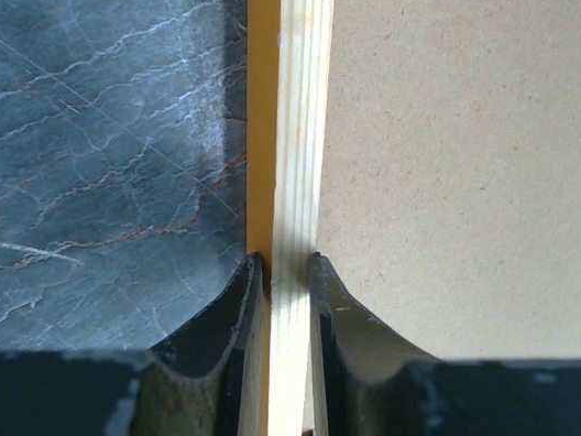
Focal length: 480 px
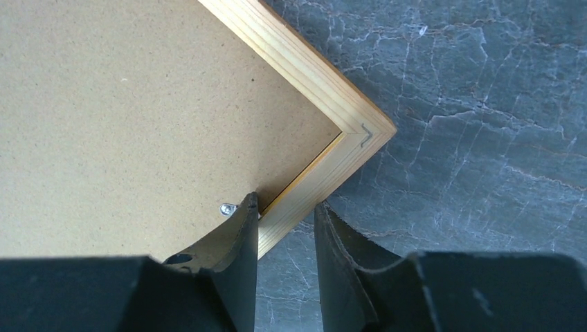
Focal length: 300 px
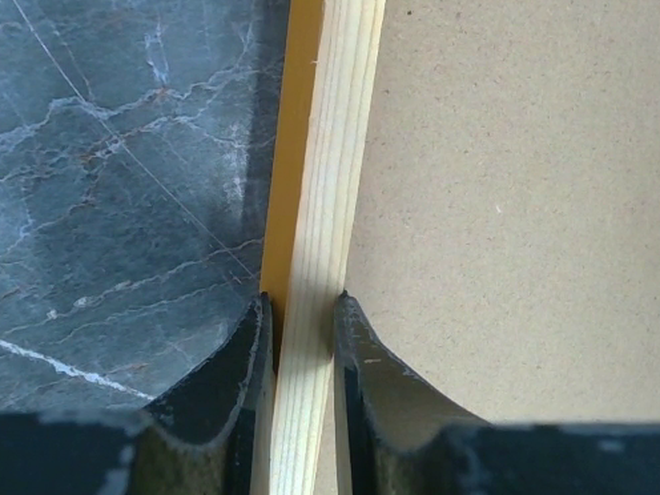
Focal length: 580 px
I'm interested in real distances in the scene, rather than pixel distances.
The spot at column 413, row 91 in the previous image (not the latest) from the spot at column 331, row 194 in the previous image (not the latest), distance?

~2.5 inches

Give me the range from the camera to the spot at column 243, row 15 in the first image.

~4.8 inches

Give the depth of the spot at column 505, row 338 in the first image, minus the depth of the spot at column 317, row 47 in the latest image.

5.2 inches

